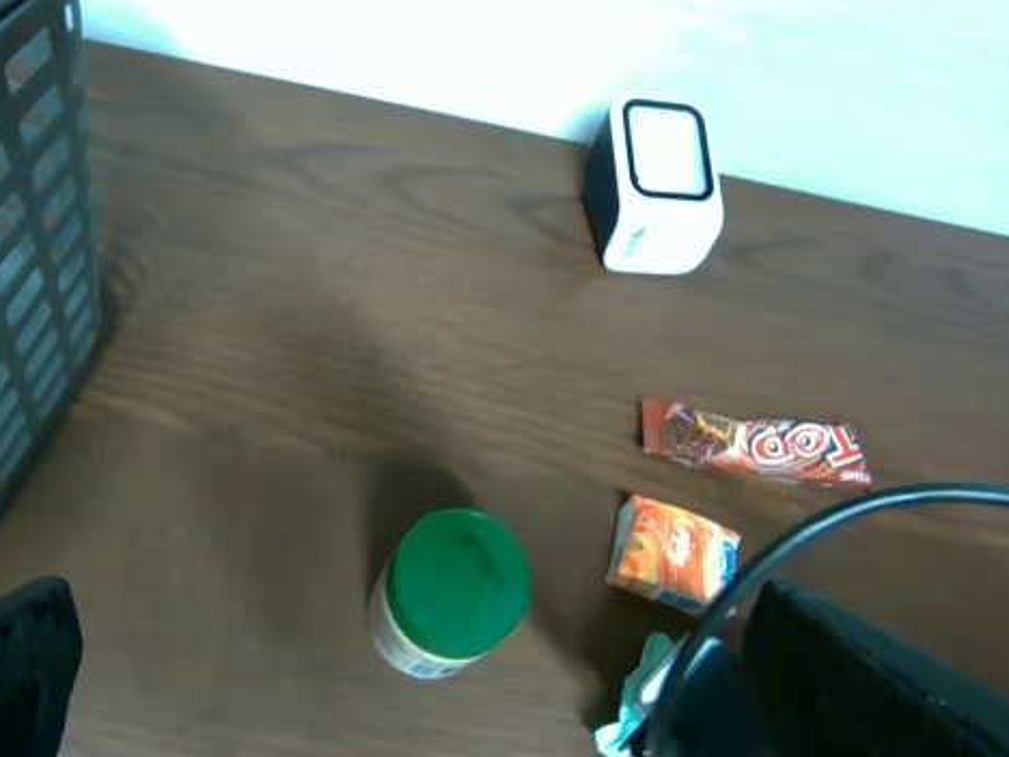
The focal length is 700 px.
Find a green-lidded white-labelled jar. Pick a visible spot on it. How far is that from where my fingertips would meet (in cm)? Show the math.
Where the fingertips would meet: pixel (399, 617), depth ≈ 9.5 cm
Green-lidded white-labelled jar: pixel (451, 592), depth ≈ 31.8 cm
Forward = object depth - fingertip depth = 31.8 - 9.5 = 22.3 cm
Right of the fingertips ≈ 2.1 cm
Down from the fingertips ≈ 6.7 cm
Total distance = sqrt(forward^2 + right^2 + down^2) = sqrt(22.3^2 + 2.1^2 + 6.7^2) = 23.4 cm
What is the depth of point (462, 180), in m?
0.581
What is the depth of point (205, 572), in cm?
37.9
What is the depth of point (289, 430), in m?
0.432
